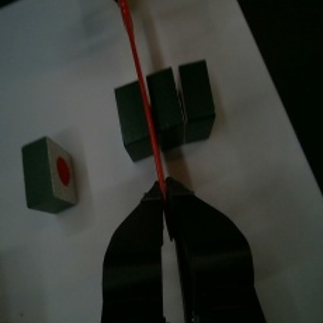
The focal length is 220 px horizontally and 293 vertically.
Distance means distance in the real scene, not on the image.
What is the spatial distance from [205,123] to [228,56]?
6.8 cm

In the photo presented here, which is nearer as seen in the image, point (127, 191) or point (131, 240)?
point (131, 240)

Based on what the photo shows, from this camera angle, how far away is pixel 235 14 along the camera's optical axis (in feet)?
0.636

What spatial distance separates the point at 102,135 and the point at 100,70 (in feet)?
0.158

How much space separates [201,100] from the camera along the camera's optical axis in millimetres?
144

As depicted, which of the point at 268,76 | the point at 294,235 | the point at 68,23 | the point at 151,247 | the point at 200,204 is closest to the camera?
the point at 151,247

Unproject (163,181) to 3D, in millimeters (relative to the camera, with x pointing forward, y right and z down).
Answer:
(126, 1, 9)

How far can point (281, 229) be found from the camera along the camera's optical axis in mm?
153

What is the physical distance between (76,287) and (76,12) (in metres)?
0.193

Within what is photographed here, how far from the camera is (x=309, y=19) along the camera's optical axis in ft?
0.609

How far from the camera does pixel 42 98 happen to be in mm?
199

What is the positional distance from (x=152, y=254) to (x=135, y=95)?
0.096 metres

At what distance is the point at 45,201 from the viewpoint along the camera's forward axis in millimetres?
141

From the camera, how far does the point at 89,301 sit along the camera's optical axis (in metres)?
0.157

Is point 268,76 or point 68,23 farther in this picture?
point 68,23

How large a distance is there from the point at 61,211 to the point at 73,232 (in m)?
0.017

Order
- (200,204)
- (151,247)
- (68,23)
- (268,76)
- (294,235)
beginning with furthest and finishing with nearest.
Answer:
1. (68,23)
2. (268,76)
3. (294,235)
4. (200,204)
5. (151,247)

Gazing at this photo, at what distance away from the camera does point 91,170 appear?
0.178 meters

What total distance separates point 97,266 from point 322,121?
19.1 cm

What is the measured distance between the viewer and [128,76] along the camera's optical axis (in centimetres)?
19.2

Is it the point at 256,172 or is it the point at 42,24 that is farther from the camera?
the point at 42,24

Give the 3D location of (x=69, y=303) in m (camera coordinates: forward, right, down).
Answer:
(0.158, -0.067, 0.078)

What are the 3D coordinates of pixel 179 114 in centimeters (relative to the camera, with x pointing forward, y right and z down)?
(14.3, 1.2, -2.3)
